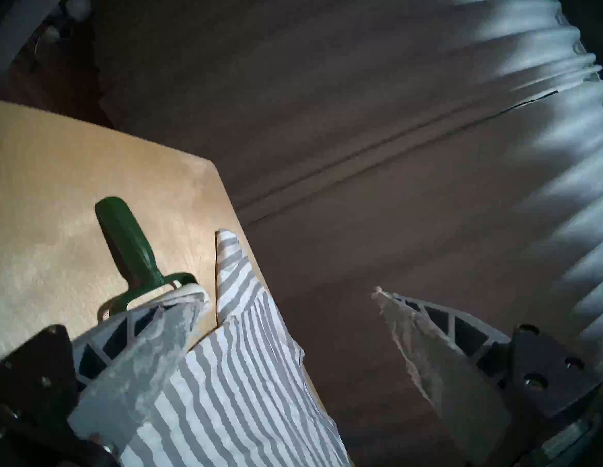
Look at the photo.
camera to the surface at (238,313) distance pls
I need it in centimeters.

39 centimeters

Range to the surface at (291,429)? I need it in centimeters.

40 centimeters

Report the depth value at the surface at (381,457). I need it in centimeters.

120 centimeters

